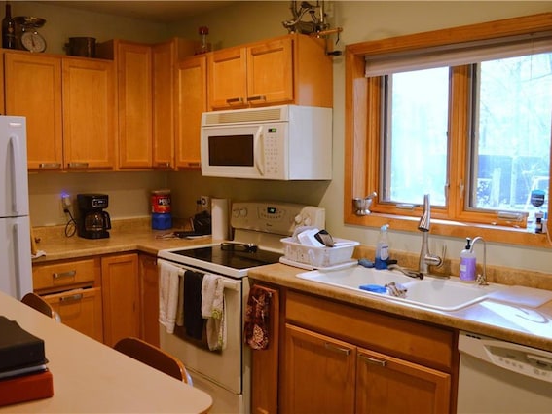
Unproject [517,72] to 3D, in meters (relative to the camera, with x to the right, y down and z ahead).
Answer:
(1.12, -0.62, 2.62)

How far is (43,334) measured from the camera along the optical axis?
1598mm

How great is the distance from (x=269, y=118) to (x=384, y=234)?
879 millimetres

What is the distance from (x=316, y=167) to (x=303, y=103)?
0.37 m

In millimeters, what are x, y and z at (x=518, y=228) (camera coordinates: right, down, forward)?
(1095, 97, 2559)

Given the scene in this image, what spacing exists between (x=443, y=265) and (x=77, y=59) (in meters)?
2.61

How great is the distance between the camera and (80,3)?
12.5ft

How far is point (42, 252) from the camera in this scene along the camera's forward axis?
3267 mm

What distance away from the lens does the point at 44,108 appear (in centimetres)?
353

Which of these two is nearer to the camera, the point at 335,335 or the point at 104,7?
the point at 335,335

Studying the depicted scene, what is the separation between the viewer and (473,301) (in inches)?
88.3

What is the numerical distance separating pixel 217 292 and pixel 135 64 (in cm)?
189

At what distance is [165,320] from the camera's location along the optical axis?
3259 millimetres

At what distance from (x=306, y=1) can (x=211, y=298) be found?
5.82 ft

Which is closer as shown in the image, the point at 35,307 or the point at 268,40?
the point at 35,307

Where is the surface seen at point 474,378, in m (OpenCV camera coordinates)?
(0.71, 0.61, 2.02)

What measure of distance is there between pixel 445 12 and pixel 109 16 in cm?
252

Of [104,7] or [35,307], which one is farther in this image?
[104,7]

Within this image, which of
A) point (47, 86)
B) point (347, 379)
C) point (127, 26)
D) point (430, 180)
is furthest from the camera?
point (127, 26)

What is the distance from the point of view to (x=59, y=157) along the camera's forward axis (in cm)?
361

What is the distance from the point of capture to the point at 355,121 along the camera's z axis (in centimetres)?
314

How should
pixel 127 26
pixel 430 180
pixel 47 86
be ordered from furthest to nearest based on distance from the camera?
pixel 127 26 → pixel 47 86 → pixel 430 180

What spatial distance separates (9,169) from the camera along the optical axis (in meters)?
3.04
